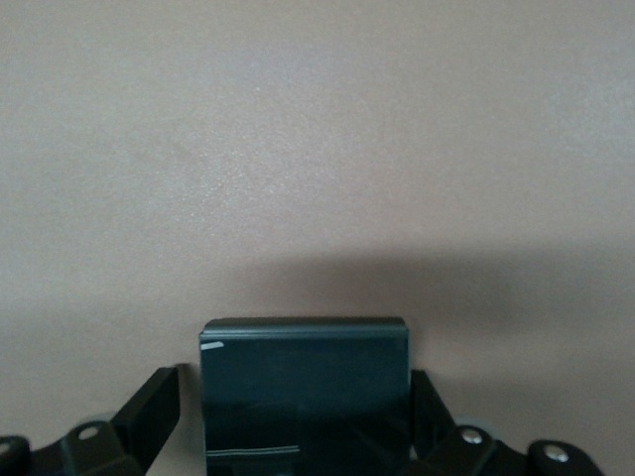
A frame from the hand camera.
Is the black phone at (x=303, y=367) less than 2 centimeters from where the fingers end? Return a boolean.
false

